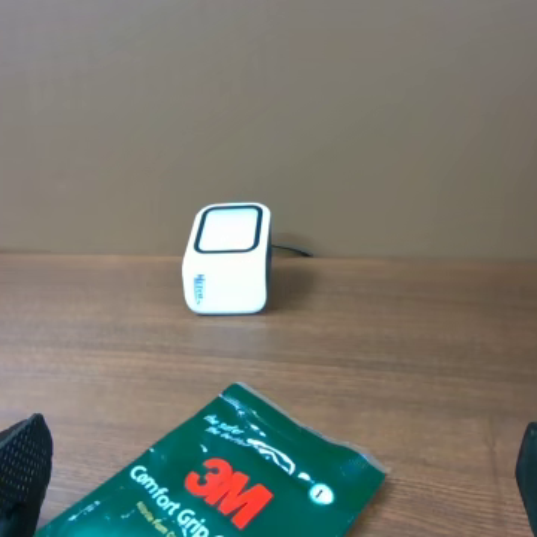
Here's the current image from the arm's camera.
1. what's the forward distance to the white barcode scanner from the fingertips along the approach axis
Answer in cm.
40.2
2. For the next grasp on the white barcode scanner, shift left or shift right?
left
